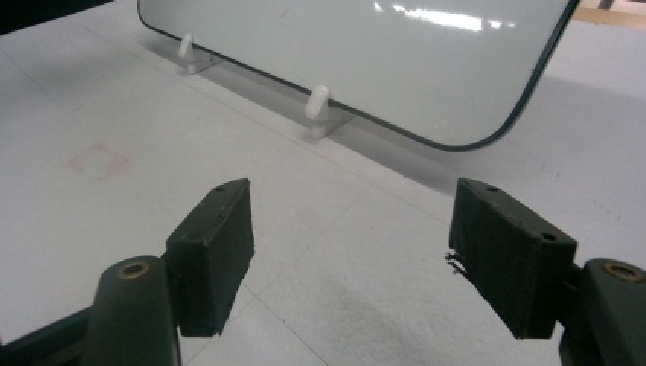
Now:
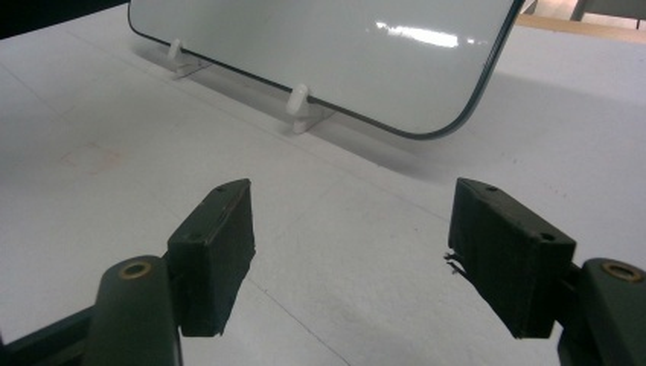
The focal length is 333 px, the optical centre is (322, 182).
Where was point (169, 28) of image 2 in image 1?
[180, 21]
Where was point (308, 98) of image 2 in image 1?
[329, 101]
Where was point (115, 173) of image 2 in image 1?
[123, 179]
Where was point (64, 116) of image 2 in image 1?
[72, 116]
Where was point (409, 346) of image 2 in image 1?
out of view
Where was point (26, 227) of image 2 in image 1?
[31, 239]
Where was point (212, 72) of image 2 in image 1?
[225, 68]
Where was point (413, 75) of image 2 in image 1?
[448, 79]
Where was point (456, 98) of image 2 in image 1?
[497, 107]
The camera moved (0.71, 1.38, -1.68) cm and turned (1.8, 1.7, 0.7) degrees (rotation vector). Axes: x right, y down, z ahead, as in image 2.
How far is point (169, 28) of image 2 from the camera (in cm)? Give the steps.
In image 1: (180, 21)
Lens distortion: small
Corrected for the turn = (180, 21) rotated by (-1.8, -1.7, -0.7) degrees = (168, 33)
Shift in y = 33 − 28 = 5 px, too small to triangulate
Estimated depth ≈ 33.4 cm
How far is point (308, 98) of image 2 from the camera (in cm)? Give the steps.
In image 1: (329, 101)
Lens distortion: small
Corrected for the turn = (329, 101) rotated by (-1.8, -1.7, -0.7) degrees = (318, 112)
Shift in y = 112 − 98 = 14 px
Pixels from centre = 112 − 182 = -70 px
Depth = (focal length × move down − pixels from centre × move ahead) / shift = (333 × 1.38 − (-70) × (-1.68)) / 14 = (459.54 − 117.6) / 14 = 341.94 / 14 = 24.4 cm
